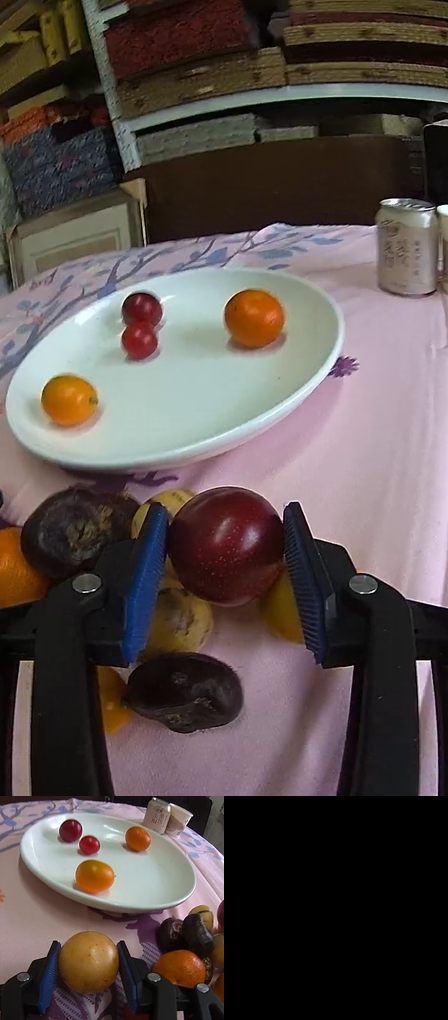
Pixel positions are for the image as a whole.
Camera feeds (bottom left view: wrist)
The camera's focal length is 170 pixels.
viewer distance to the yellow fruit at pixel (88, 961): 9.6 cm
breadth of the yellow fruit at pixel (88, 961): 3.9 cm
